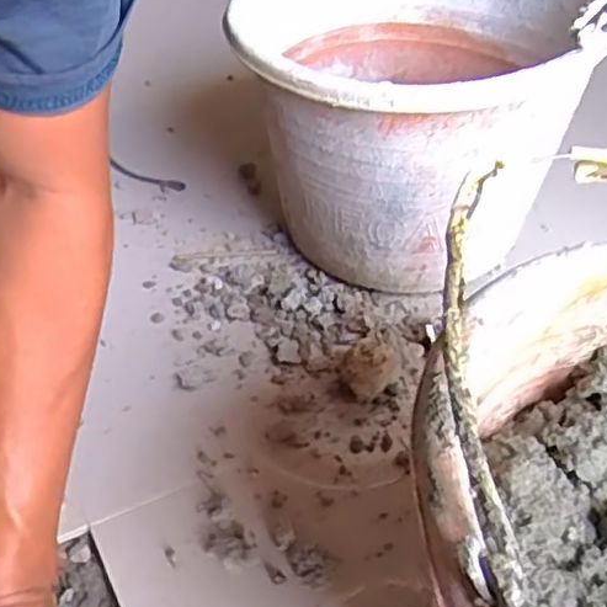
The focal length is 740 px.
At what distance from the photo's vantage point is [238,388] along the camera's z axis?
0.504 metres

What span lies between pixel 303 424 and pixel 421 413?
23.5 centimetres

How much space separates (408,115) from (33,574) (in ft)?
1.053

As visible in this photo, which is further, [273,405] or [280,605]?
[273,405]

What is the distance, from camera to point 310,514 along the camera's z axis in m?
0.445

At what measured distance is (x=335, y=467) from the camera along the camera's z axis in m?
0.471

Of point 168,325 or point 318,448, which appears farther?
point 168,325

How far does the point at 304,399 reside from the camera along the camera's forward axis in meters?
0.506

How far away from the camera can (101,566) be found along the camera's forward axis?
416 mm

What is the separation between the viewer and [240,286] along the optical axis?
574 mm

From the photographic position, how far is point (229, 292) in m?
0.567

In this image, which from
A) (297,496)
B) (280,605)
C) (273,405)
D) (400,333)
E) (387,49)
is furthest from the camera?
(387,49)

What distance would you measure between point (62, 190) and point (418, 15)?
1.371ft

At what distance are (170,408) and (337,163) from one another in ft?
0.637

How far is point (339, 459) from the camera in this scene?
1.561 feet

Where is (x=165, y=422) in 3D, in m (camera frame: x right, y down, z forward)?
(-0.089, 0.077, 0.478)

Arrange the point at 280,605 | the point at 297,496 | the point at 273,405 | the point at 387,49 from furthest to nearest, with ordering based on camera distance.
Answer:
the point at 387,49
the point at 273,405
the point at 297,496
the point at 280,605

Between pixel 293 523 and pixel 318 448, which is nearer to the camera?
pixel 293 523

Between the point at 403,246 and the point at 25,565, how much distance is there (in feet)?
1.027

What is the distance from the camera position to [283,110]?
1.572 feet

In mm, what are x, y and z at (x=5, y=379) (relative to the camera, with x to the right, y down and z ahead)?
(-143, 37, 350)

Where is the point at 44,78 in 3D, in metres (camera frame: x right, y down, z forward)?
(-0.105, -0.091, 0.293)

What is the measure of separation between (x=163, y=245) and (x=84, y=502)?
0.232m
